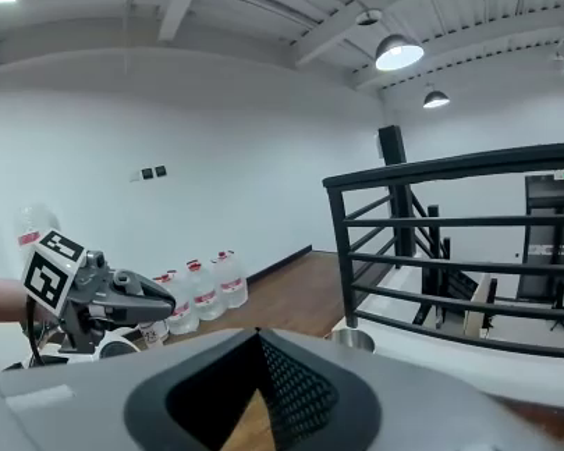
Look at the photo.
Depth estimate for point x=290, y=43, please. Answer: 243.3 centimetres
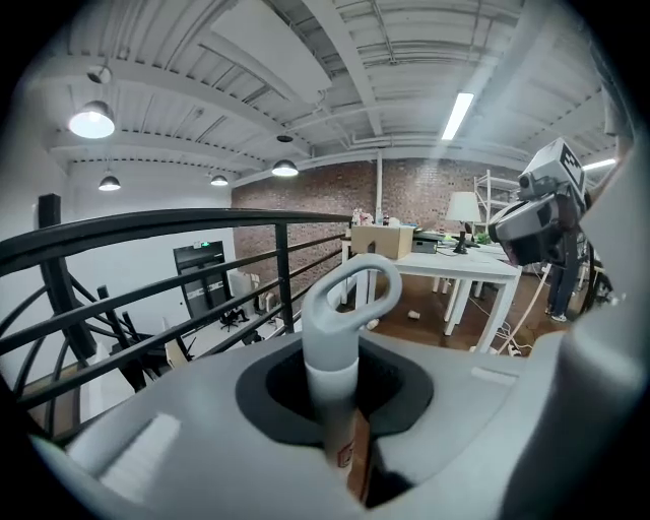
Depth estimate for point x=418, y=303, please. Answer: 158.3 centimetres
